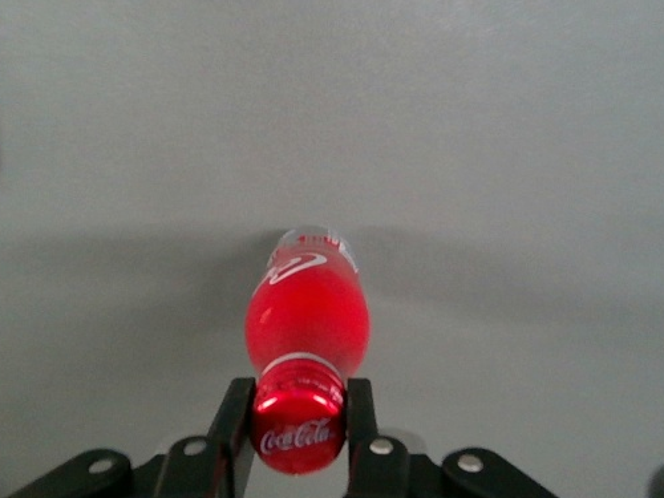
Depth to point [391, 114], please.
34.5 cm
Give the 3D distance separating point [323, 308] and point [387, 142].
20.1 cm
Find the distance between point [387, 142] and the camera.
35.0 cm
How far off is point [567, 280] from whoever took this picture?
38.1 cm
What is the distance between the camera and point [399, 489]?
9.6 cm
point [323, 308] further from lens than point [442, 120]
nope
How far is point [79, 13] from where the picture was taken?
32.3 cm
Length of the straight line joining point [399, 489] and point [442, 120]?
29.1 cm
